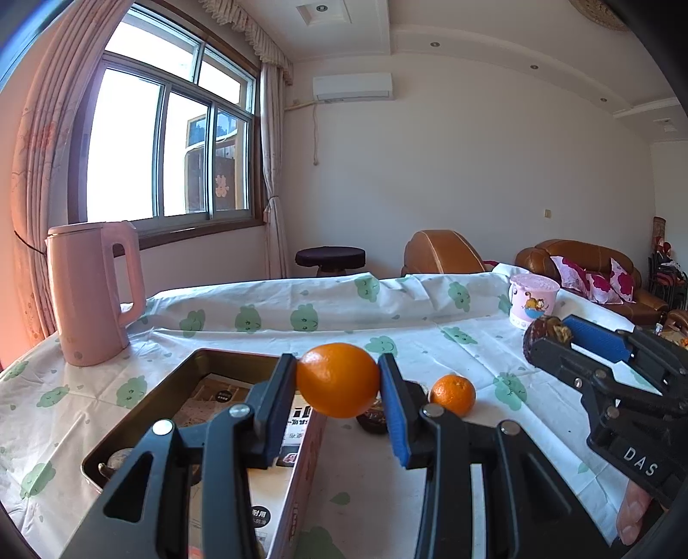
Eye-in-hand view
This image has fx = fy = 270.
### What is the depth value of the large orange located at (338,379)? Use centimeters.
Approximately 10.5cm.

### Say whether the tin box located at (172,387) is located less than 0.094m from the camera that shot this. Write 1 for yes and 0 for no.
0

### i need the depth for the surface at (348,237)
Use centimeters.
Approximately 252.3cm.

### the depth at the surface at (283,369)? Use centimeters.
Approximately 10.2cm.

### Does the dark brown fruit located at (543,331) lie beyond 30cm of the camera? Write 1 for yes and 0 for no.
0

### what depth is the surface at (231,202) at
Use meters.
Approximately 2.014m.

